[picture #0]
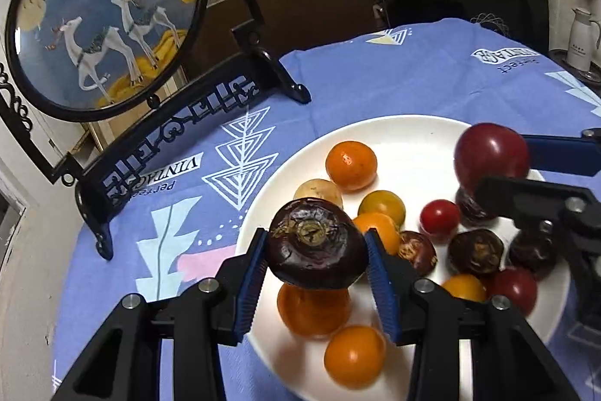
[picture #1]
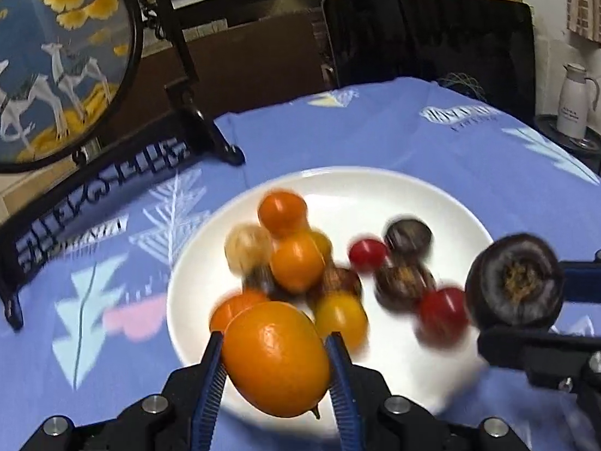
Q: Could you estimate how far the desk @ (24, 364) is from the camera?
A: The estimated depth of the desk @ (24, 364) from the camera is 27.1 cm.
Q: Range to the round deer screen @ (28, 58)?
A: From the lens, the round deer screen @ (28, 58) is about 26.1 cm away.
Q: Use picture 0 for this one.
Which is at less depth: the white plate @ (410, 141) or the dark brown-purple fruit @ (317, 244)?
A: Of the two, the white plate @ (410, 141) and the dark brown-purple fruit @ (317, 244), the one nearest the camera is the dark brown-purple fruit.
